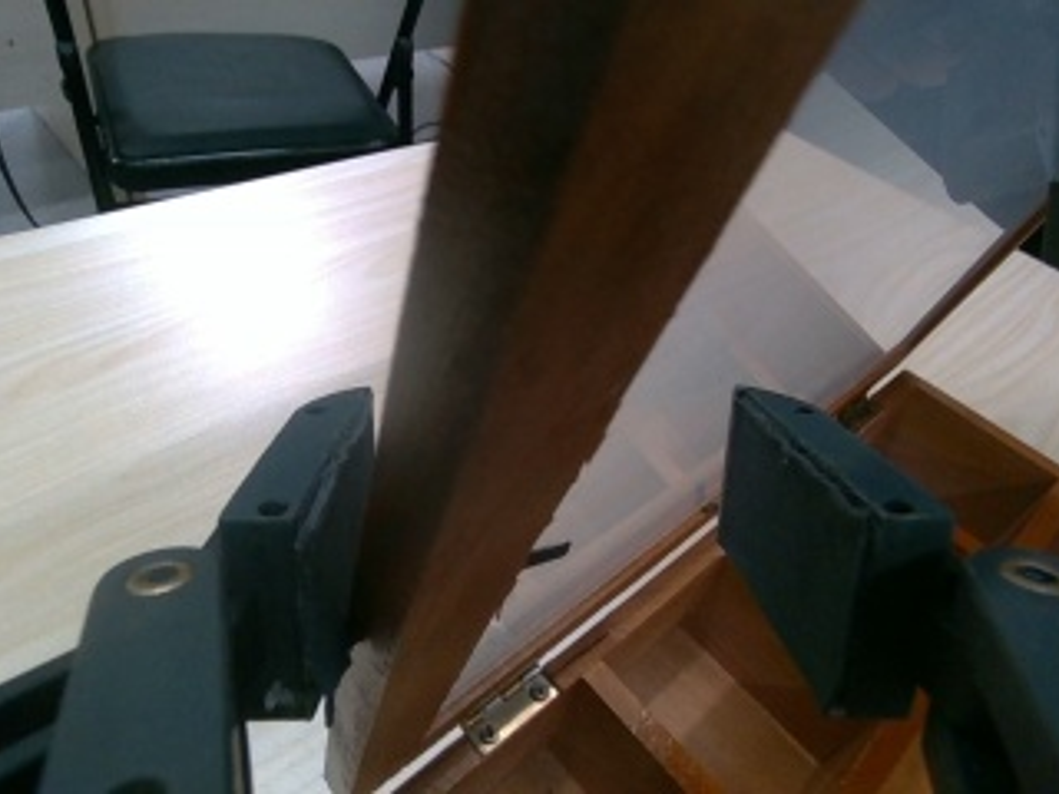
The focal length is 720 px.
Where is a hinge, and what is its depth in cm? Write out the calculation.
Location: (521, 703)
Endpoints: (471, 742), (547, 679)
Apparent size = √((547 - 471)² + (742 - 679)²) = 99 px
Actual size ≈ 2.3 cm
Distance = focal length · actual size / apparent size = 720 · 2.3 / 99 = 16.7 cm
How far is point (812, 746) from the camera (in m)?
0.220
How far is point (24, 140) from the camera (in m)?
1.554
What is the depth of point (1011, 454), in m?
0.262
